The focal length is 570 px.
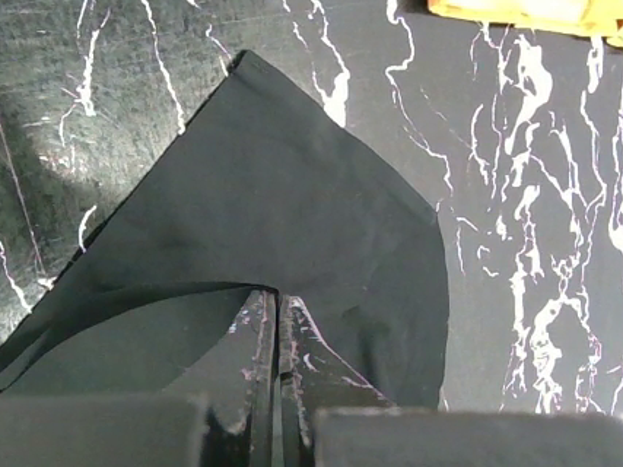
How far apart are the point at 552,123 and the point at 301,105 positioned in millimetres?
160

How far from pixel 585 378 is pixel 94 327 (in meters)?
0.322

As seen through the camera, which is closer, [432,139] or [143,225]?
[143,225]

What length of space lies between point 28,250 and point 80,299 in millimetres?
25

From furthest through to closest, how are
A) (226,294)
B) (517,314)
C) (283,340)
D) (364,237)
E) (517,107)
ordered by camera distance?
(517,314) > (517,107) > (364,237) > (226,294) > (283,340)

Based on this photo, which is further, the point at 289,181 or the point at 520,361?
the point at 520,361

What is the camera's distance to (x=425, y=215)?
0.900 feet

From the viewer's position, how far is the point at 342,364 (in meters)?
0.094

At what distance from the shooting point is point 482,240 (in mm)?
300

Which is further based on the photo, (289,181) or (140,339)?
(289,181)

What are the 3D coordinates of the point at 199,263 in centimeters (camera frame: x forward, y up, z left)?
(21.6, -1.1, 4.3)

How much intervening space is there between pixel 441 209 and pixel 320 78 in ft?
0.306

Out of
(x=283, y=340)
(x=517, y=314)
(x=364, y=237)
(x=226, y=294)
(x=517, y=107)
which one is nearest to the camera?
(x=283, y=340)

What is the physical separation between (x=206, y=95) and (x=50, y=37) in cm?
5.5

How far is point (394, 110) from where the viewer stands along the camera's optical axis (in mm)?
254

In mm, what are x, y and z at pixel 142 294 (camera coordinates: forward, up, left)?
(206, -22, 62)

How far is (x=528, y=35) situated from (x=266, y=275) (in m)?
0.183

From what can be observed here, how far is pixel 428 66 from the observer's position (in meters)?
0.259

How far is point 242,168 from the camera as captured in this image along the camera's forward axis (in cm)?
21.8

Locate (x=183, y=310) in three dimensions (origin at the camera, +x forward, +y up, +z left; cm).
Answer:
(21.8, -3.0, 5.0)

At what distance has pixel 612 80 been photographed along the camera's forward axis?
0.335m

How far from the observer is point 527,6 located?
0.274 metres

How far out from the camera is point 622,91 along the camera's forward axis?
34.2 cm
